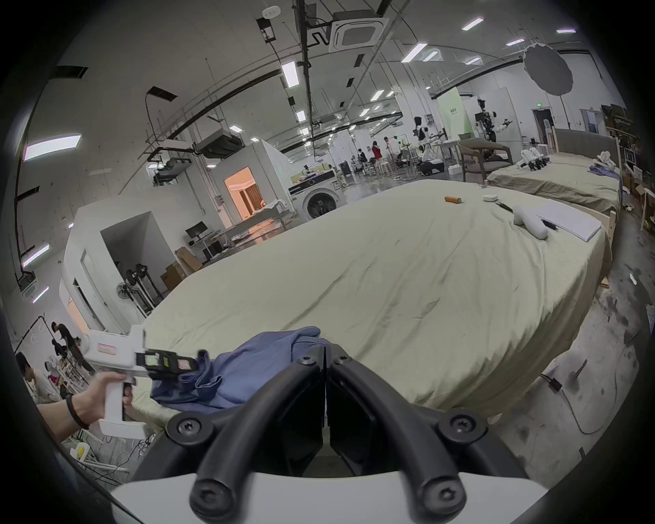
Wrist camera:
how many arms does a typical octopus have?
Eight
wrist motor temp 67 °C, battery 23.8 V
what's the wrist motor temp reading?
67 °C
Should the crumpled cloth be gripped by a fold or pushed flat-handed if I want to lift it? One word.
Fold
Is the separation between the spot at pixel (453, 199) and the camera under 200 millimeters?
No.
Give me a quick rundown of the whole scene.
A wide fisheye view of a big indoor workspace with bright ceiling lights and exposed pipes. A bed-like surface with a pale fitted cover fills the middle, with a few small items at its far end and a similar one behind it. A person's hand holds a white gripper device on the left, and there are people and equipment in the background.
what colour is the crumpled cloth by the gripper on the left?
Blue
